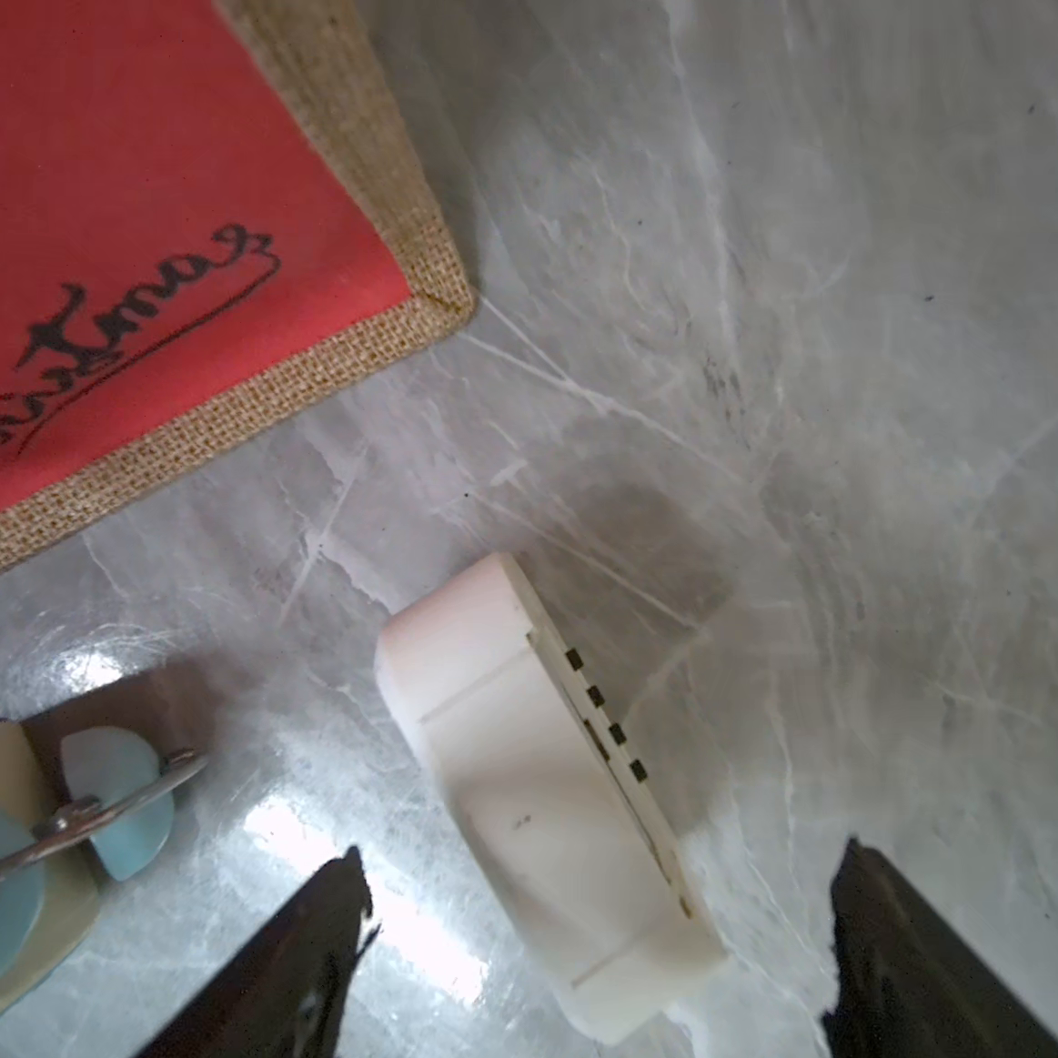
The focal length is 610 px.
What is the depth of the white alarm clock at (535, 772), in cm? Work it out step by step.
Physical size ~ 8.5 cm
Opposite edges: (432, 593), (672, 1007)
Apparent size = sqrt((672 - 432)**2 + (1007 - 593)**2) = 479 px
Depth = focal length * physical size / apparent size = 610 * 8.5 / 479 = 10.8 cm
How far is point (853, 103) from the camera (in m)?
0.169
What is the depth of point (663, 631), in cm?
16.7
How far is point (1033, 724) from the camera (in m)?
0.169
